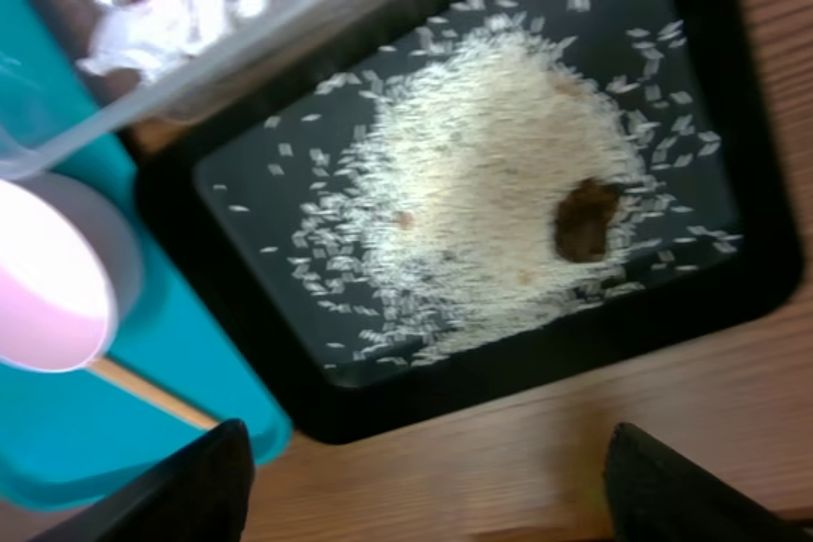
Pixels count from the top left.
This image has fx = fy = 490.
Q: Could you estimate how far the pink bowl near (36, 295) is from the fingertips of the gripper? Answer in mm.
A: 326
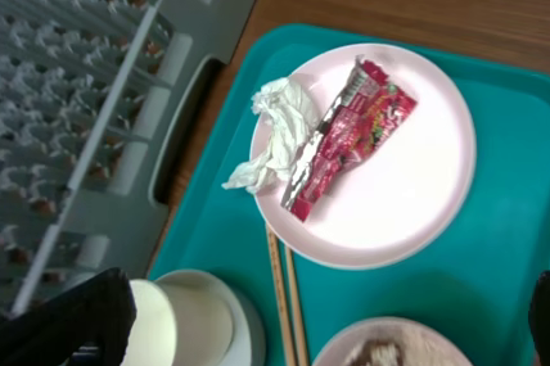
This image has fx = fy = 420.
Q: Could you estimate how far the plate near (386, 209) is from the fingertips of the gripper? Answer in mm.
A: 240
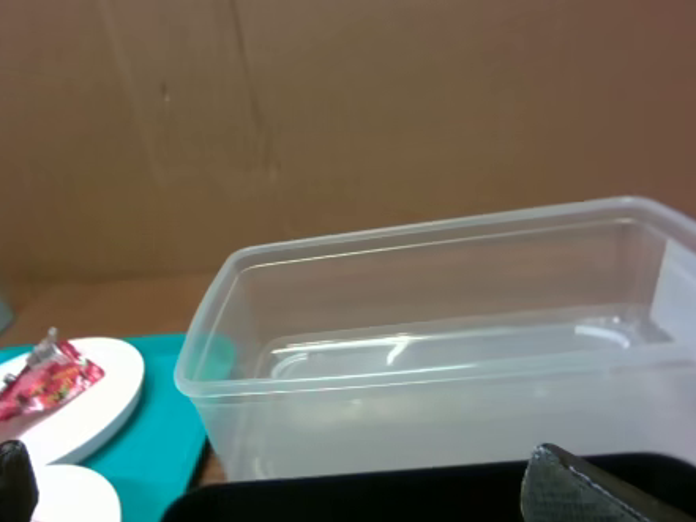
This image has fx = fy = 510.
Q: Could you estimate how far the plate near (71, 432) is from the fingertips of the gripper? Answer in mm.
A: 366
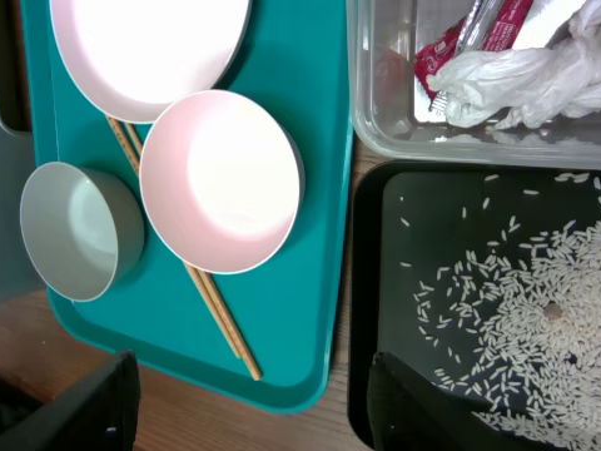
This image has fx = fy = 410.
Q: Could you estimate how far the pink bowl near (220, 176) is from the fingertips of the gripper? Answer in mm.
A: 223
